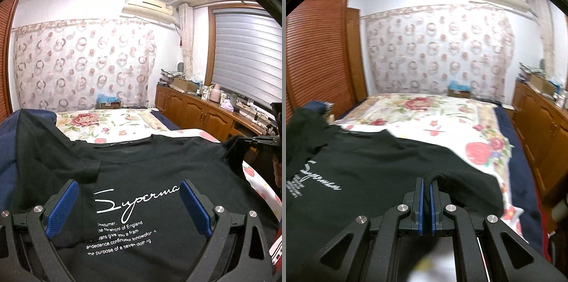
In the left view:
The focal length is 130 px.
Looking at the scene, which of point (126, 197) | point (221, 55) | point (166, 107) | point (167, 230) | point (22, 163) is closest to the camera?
point (22, 163)

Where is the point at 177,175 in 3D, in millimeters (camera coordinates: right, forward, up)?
(79, 271, -71)

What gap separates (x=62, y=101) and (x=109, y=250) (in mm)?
2051

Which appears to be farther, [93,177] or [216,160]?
[216,160]

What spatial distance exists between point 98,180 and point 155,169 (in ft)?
0.39

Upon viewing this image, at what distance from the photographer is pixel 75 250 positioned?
0.11 m

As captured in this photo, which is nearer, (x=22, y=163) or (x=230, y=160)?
(x=22, y=163)

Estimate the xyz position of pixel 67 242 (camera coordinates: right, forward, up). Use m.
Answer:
(-0.089, 0.113, -0.128)

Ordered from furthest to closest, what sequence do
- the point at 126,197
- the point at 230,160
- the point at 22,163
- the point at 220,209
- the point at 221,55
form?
the point at 221,55 → the point at 230,160 → the point at 126,197 → the point at 22,163 → the point at 220,209

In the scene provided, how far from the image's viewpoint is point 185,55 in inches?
70.91

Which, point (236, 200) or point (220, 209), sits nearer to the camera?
point (220, 209)

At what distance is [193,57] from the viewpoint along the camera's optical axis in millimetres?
1800

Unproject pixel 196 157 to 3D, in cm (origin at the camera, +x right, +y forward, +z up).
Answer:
(14.7, 33.0, -4.3)

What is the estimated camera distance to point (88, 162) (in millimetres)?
240

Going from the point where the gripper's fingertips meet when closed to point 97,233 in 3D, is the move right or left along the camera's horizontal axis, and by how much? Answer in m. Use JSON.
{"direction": "left", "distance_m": 0.043}

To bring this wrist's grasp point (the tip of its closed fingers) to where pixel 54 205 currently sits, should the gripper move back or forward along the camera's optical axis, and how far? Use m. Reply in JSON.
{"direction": "back", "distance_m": 0.061}

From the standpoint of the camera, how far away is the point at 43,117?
231 millimetres

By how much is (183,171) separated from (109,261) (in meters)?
0.23

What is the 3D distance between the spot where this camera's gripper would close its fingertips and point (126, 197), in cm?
9.5

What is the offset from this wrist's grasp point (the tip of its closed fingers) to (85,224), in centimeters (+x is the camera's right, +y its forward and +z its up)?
(-6.0, 1.7, -7.4)

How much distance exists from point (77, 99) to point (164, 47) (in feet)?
5.54

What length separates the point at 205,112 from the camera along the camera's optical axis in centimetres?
141.2

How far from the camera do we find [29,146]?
0.15 m

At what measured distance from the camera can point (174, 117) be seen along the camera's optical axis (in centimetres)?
196.4

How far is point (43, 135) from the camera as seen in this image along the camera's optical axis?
0.19 meters

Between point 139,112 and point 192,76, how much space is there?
1201 millimetres

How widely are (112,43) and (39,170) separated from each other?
205.3 centimetres
